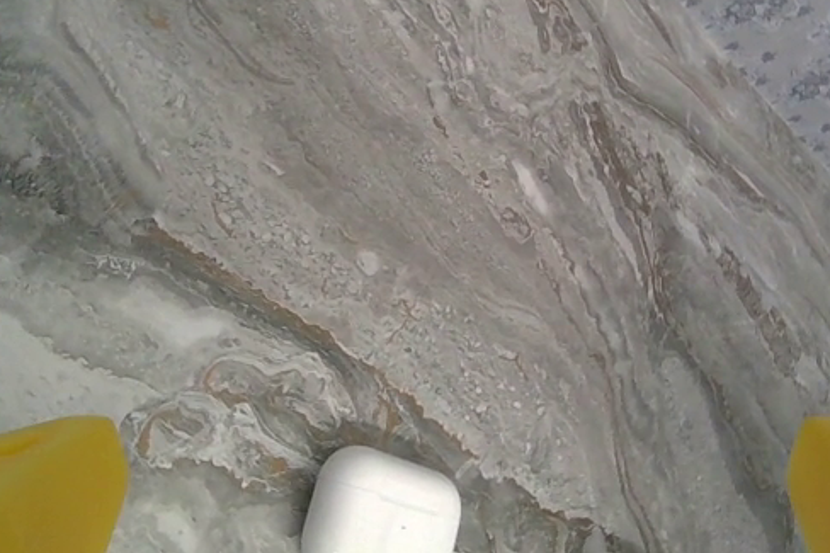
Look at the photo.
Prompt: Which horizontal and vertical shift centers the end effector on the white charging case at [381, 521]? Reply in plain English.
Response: The in-plane displacement between the gripper axis and the white charging case at [381, 521] amounts to 0.9 in left and 4.9 in down.

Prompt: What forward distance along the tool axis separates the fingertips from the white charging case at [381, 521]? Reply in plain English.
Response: The gripper's remaining advance to be level with the white charging case at [381, 521] is 3.5 in.

